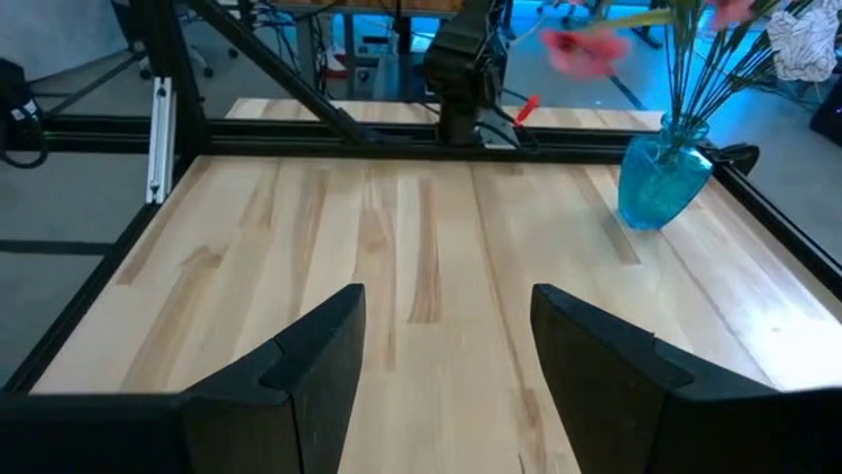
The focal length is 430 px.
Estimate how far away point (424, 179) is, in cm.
56.2
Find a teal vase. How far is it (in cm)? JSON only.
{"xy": [665, 170], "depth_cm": 44.8}
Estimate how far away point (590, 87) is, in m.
3.07
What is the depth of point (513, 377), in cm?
34.6
